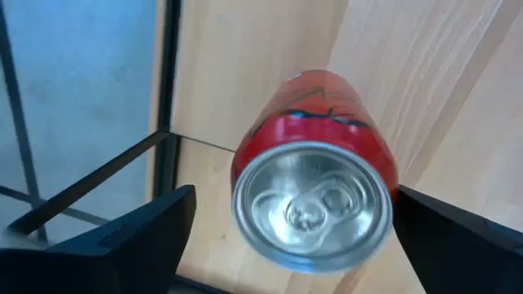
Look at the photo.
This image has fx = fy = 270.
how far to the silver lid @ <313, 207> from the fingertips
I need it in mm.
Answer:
approx. 20mm
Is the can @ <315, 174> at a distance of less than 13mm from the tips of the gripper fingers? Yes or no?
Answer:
no
